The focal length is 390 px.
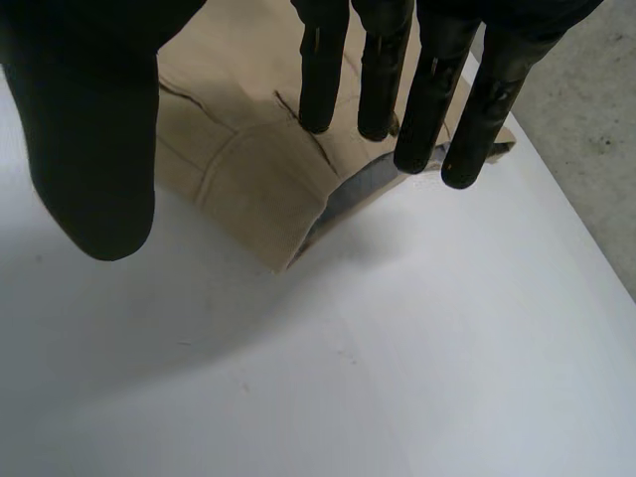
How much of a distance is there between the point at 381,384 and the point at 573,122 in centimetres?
56.8

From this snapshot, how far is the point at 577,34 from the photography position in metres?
0.543

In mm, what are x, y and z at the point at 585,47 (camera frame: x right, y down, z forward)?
(376, -261, 538)

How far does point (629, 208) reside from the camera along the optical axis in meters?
0.527

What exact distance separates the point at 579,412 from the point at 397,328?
180 millimetres

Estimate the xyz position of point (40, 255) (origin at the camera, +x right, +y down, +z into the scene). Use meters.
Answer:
(-0.076, 0.006, 0.108)

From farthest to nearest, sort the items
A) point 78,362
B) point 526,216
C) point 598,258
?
point 598,258
point 526,216
point 78,362

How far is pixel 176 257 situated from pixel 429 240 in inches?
6.67

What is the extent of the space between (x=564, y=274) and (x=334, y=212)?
1.034ft

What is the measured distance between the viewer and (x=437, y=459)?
165 mm

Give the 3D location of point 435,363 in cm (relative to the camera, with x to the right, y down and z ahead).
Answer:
(6.1, 6.4, 19.5)

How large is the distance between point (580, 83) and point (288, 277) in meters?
0.593

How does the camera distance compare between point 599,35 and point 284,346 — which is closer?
point 284,346

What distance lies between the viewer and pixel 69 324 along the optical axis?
10.4 cm

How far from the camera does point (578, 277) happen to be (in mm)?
419

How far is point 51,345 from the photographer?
3.93 inches

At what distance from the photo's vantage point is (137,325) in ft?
0.376

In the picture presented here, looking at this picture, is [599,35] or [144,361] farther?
[599,35]

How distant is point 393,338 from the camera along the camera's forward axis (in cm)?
18.4

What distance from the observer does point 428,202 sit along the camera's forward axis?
0.276 m

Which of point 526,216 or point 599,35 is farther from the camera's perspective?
point 599,35

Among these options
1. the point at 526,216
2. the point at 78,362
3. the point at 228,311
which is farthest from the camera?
the point at 526,216

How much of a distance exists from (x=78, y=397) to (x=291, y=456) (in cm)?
6.6
